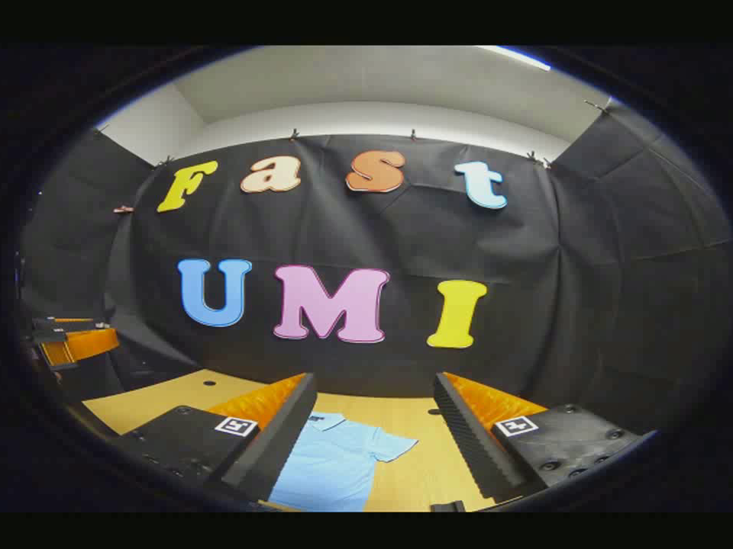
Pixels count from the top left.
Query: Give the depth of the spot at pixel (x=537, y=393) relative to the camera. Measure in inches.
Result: 27.3 in
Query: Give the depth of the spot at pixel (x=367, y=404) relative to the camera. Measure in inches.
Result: 31.7 in
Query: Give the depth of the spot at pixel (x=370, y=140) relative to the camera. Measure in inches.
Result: 31.6 in
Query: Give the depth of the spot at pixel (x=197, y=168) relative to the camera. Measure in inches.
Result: 28.4 in
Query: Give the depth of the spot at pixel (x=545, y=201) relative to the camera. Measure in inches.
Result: 30.2 in
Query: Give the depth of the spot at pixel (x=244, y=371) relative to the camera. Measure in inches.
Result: 31.1 in
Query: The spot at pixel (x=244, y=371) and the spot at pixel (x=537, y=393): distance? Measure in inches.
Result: 46.3 in
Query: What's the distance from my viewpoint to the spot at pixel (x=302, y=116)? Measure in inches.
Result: 49.2 in
